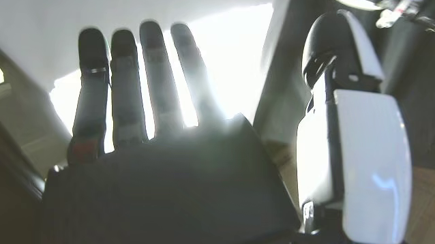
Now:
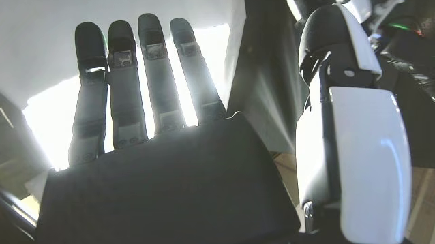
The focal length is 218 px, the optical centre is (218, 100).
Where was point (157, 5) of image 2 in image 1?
out of view
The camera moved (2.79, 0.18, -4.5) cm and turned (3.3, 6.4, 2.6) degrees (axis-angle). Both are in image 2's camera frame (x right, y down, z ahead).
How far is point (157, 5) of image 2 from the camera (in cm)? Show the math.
Match in image 1: out of view, so can't triangulate
Estimated depth ≈ 39.1 cm
